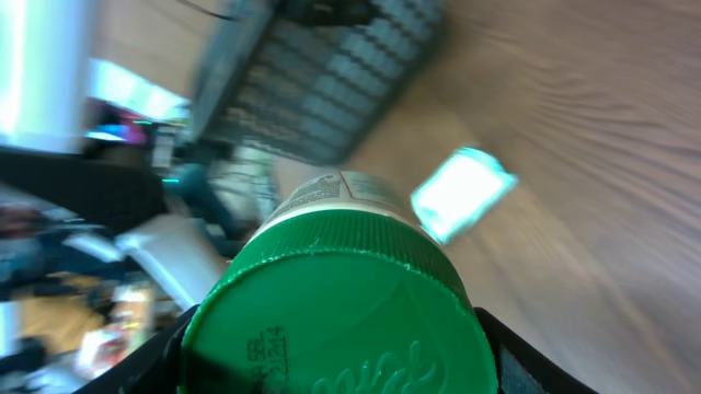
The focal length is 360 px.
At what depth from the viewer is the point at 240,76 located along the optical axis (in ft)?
1.563

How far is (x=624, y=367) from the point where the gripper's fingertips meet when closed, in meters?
0.302

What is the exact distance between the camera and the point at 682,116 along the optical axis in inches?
11.85

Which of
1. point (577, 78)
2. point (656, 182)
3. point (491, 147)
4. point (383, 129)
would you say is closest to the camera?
point (656, 182)

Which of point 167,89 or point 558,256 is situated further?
point 167,89

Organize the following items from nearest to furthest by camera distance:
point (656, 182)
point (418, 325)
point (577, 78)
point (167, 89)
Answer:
point (418, 325) → point (656, 182) → point (577, 78) → point (167, 89)

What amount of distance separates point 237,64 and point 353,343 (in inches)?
18.31

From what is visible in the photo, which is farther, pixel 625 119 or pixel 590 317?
pixel 625 119

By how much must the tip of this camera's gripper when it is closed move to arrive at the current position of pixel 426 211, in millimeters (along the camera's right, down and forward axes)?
(99, -14, 348)

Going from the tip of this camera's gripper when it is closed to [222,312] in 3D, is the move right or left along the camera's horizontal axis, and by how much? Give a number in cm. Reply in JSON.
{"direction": "left", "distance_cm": 2.4}

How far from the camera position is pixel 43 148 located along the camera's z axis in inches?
11.38

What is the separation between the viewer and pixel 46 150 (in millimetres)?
290

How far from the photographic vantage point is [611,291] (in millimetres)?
299

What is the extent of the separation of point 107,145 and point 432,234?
36.0 cm

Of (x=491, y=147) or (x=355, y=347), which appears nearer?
(x=355, y=347)

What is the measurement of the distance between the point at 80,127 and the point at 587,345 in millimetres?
472

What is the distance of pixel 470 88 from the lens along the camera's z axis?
49.8 cm

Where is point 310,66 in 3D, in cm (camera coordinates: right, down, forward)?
(-5.3, -18.5, 50.9)

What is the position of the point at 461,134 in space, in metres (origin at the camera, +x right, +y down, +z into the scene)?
(0.156, -0.084, 0.485)

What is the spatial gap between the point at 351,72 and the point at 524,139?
10.58 inches

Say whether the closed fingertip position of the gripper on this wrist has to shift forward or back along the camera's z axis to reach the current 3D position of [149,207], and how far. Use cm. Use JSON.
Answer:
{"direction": "forward", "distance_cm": 24.7}

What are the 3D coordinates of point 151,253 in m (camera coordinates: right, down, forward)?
(-0.199, 0.059, 0.359)

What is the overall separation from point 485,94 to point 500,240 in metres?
0.202

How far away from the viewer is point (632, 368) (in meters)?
0.274

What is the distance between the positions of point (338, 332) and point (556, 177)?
1.221ft

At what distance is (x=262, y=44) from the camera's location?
1.504 feet

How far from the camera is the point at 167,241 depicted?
36.5cm
